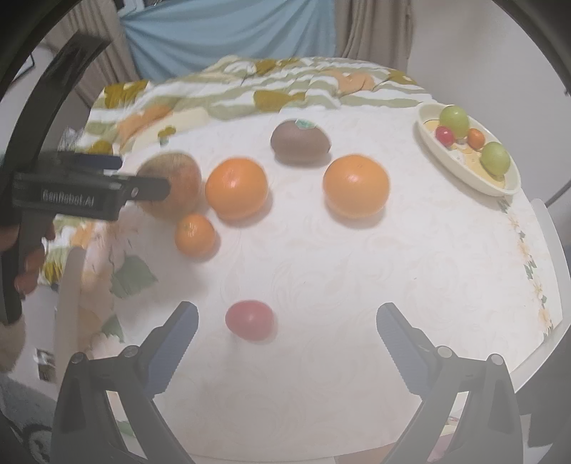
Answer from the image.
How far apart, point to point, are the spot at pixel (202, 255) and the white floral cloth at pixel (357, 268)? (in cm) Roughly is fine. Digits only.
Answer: 13
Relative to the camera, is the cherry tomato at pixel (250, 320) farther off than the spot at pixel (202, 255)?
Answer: No
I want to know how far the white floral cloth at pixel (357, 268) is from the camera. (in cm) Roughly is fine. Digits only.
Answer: 17
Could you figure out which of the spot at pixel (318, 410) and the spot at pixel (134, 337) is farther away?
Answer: spot at pixel (134, 337)
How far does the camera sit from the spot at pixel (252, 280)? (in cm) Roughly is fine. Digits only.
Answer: 17
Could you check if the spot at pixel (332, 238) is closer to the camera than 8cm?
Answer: No
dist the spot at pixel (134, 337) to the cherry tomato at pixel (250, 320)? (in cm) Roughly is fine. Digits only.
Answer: 12
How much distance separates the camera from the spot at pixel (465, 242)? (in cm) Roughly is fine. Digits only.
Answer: 17
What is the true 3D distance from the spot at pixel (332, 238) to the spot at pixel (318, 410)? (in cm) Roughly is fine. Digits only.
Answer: 14
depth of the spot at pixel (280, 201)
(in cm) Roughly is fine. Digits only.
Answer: 21
